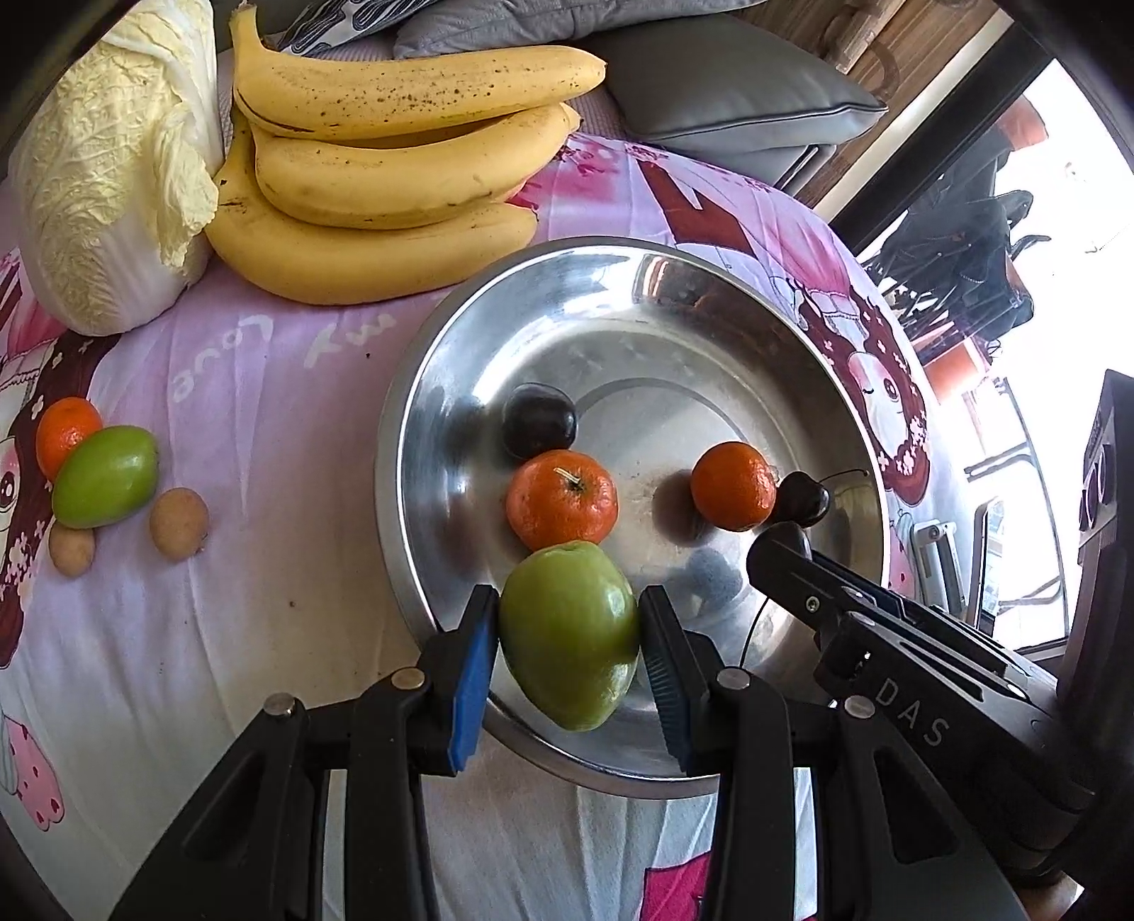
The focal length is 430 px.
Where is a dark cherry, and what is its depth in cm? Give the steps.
Location: (541, 420)
Edge pixels: (502, 421), (577, 421)
Apparent size = 577 - 502 = 75 px
Actual size ~ 2.7 cm
Depth = focal length * actual size / apparent size = 430 * 2.7 / 75 = 15.5 cm
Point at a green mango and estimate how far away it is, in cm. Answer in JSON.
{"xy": [568, 612], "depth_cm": 10.5}
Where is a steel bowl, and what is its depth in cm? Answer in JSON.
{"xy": [671, 359], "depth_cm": 20.8}
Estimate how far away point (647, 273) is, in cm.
19.1
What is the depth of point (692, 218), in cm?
26.8
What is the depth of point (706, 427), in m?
0.20
